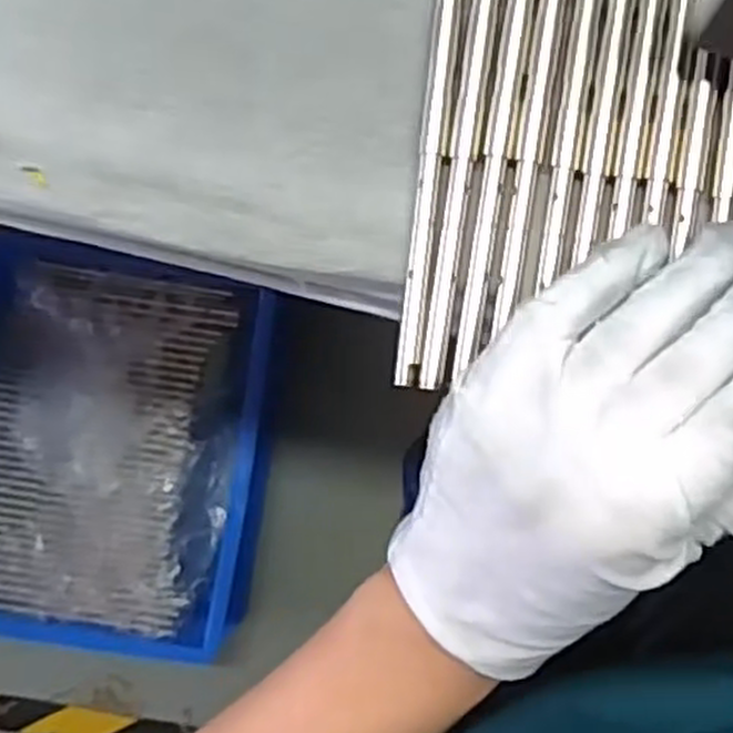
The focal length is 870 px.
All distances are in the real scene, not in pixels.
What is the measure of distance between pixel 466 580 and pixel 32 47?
0.704ft

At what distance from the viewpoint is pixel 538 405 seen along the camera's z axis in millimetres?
223

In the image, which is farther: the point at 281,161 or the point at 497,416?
the point at 281,161

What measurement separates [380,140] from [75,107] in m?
0.096

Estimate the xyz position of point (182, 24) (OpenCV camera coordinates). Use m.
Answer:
(-0.056, -0.109, 0.289)

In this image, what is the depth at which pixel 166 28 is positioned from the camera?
0.291m

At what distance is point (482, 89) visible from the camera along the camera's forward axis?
0.884 feet

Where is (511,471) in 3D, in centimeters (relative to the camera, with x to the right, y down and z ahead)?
(3.8, 2.7, 22.0)

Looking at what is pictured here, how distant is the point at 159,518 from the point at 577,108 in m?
0.787

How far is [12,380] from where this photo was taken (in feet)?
3.252

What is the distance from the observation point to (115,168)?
0.291m

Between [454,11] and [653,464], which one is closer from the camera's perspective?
[653,464]

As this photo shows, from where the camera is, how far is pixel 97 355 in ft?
3.128

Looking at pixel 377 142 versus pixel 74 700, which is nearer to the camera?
pixel 377 142

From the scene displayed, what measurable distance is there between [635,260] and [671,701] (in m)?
0.127

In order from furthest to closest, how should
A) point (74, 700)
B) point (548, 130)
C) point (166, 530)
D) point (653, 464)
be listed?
point (74, 700), point (166, 530), point (548, 130), point (653, 464)

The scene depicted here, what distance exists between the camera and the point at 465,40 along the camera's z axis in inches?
10.65

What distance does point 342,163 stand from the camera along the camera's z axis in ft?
0.922

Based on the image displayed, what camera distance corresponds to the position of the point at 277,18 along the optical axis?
0.285 metres

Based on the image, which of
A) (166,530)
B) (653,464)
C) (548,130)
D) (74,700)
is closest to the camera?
(653,464)

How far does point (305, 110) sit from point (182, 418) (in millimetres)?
728

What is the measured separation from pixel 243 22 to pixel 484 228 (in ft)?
0.334

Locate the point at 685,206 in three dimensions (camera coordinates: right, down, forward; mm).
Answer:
(101, -51, 259)
